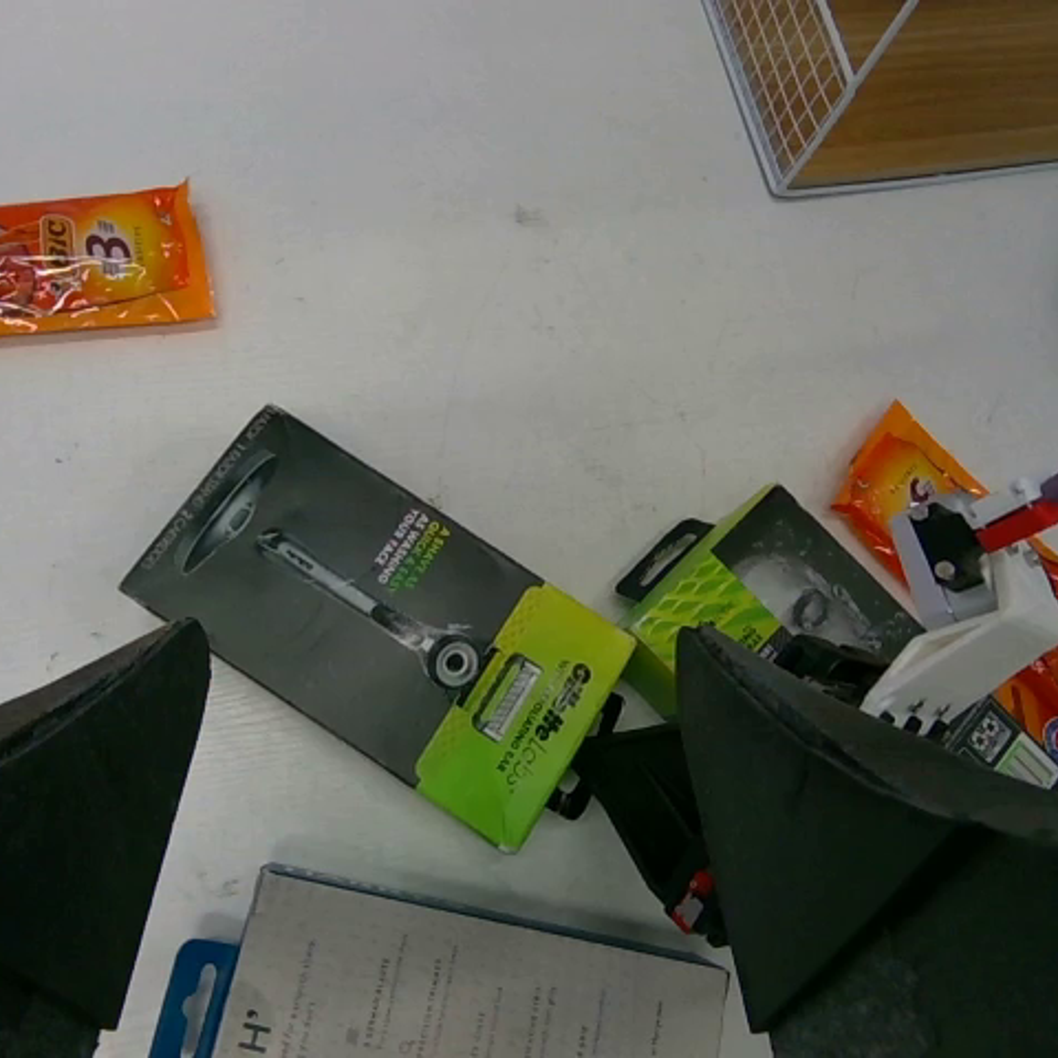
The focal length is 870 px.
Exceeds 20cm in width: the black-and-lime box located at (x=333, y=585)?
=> Nope.
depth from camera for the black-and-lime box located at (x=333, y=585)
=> Maybe 0.34m.
